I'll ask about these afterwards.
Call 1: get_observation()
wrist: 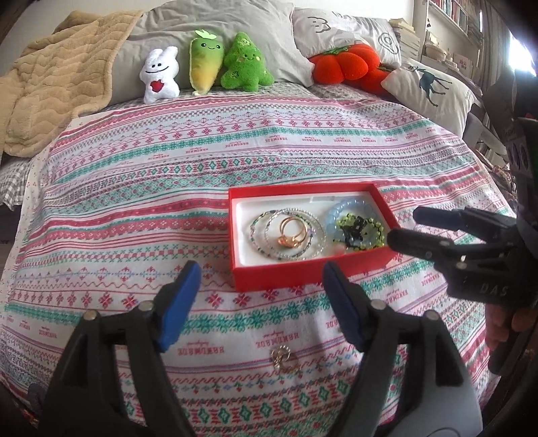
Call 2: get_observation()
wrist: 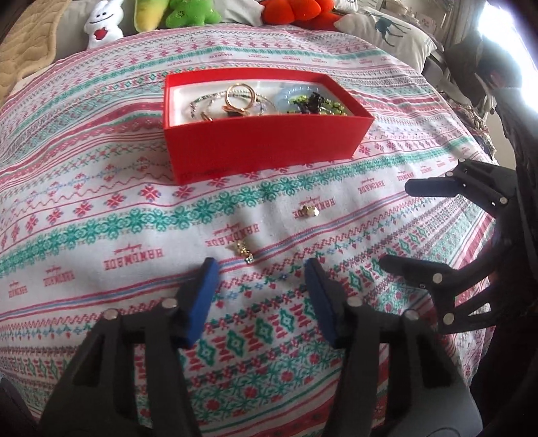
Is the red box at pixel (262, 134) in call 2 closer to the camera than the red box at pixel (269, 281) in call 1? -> yes
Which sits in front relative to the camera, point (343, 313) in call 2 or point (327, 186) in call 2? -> point (343, 313) in call 2
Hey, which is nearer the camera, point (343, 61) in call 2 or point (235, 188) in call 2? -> point (235, 188) in call 2
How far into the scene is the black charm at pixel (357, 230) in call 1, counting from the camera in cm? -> 19.6
